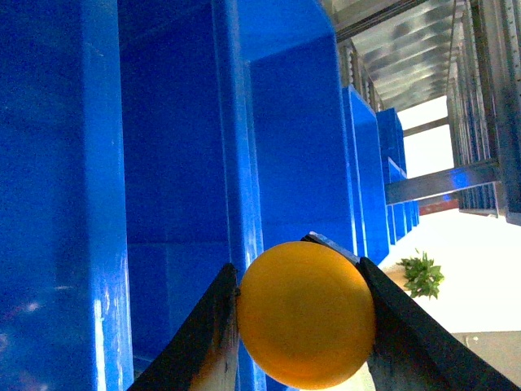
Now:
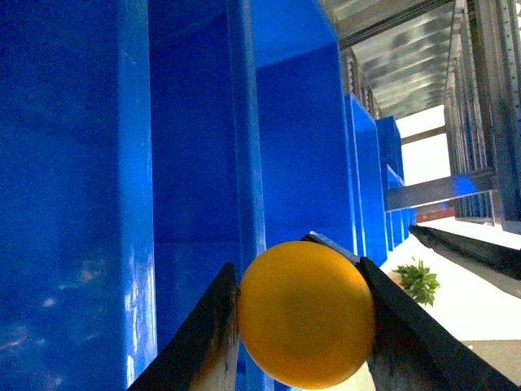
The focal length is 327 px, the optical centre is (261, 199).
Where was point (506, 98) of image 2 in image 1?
[510, 87]
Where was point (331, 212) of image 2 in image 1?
[329, 208]
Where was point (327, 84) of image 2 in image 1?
[323, 76]
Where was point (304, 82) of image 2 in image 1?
[299, 75]
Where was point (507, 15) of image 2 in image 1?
[510, 2]
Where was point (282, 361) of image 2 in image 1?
moved
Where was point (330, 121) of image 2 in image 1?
[326, 115]
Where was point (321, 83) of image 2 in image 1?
[317, 75]
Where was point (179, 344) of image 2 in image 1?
on the gripper
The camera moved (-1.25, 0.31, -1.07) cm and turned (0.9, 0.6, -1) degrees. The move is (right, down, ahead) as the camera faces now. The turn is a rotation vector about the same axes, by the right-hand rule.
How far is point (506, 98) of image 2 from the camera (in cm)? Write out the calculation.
In image 1: (510, 87)
Lens distortion: small
With the camera's turn undone = (510, 87) rotated by (-0.9, -0.6, 1) degrees = (505, 98)
Parallax in x = 505 - 506 = -1 px, too small to triangulate
Estimated depth ≈ 78.5 cm
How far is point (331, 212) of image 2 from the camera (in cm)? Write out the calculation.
In image 1: (329, 208)
Lens distortion: small
With the camera's turn undone = (329, 208) rotated by (-0.9, -0.6, 1) degrees = (325, 214)
Parallax in x = 325 - 331 = -6 px, too small to triangulate
Estimated depth ≈ 52.4 cm
